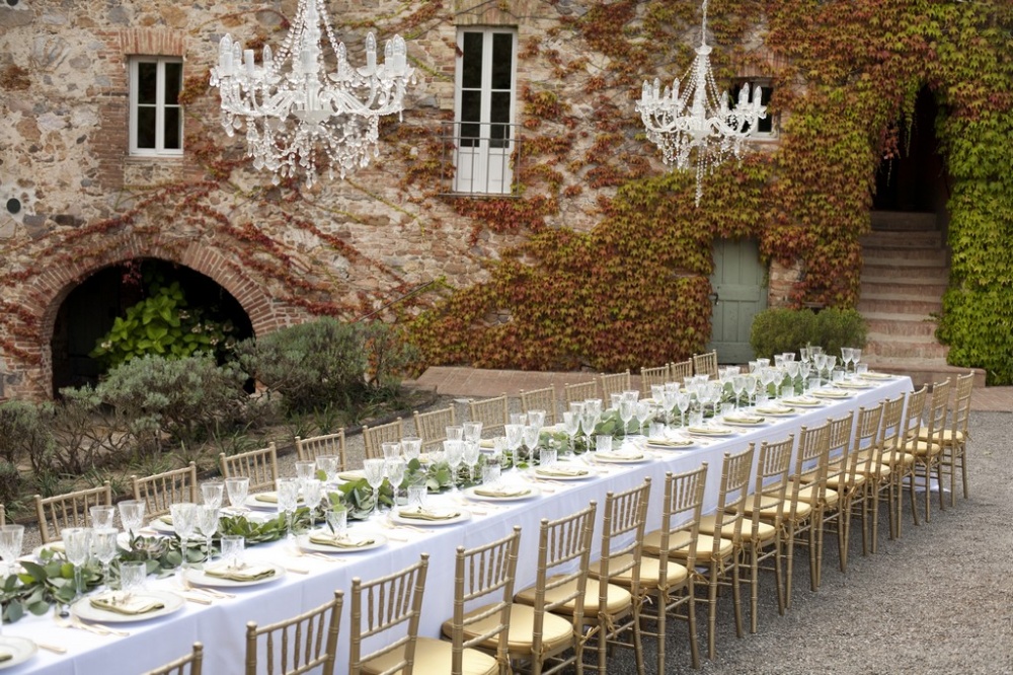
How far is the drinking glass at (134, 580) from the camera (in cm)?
338.2
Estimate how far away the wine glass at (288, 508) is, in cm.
425.0
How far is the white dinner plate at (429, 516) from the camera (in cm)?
444.5
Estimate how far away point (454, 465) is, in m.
4.95
